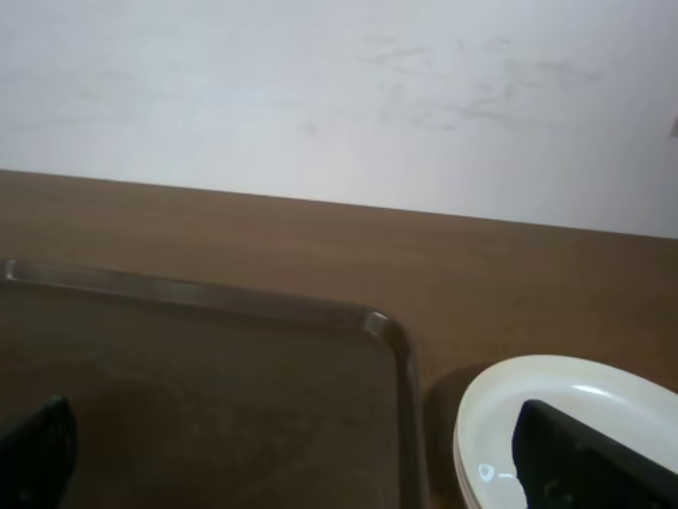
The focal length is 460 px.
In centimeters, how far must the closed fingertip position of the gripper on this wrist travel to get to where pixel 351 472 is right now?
20.4

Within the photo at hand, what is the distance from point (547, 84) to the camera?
0.552m

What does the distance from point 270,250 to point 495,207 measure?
1.029ft

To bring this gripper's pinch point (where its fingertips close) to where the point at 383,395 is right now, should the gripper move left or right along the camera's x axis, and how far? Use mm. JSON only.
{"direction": "right", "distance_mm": 41}

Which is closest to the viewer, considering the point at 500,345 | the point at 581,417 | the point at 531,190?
the point at 581,417

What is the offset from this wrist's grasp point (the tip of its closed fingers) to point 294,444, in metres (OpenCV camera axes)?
(-0.018, 0.085, 0.191)

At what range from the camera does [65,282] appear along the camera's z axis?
401mm

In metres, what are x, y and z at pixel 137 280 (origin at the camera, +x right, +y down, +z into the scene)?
(-0.184, 0.024, 0.402)

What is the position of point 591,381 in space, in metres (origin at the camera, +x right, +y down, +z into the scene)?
(0.175, 0.089, 0.339)

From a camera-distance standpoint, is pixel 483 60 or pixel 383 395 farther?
pixel 483 60

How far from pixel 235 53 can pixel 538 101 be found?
36.6 centimetres

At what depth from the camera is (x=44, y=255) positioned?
17.51 inches

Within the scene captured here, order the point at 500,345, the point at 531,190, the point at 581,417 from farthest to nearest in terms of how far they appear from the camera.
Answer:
1. the point at 531,190
2. the point at 500,345
3. the point at 581,417

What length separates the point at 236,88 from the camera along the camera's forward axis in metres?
0.567

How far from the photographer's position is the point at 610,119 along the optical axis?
56.7cm

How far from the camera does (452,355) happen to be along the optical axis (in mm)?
383

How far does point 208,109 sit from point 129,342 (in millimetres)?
349

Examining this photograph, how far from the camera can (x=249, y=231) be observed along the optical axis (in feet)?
1.764

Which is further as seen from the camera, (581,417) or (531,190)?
(531,190)

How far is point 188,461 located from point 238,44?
1.541 ft

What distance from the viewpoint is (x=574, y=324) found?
0.440m

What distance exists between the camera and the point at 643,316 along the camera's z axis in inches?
18.38

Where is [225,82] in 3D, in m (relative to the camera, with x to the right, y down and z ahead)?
(-0.144, -0.217, 0.565)

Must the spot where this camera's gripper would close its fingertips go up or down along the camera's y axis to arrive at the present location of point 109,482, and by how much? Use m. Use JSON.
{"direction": "down", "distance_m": 0.095}

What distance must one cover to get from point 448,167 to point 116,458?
0.497 metres

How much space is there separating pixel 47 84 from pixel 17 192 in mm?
151
